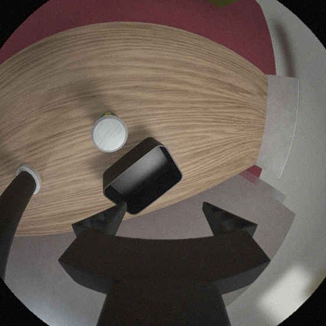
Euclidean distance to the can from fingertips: 12 centimeters
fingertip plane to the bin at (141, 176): 22 centimeters
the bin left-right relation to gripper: Left
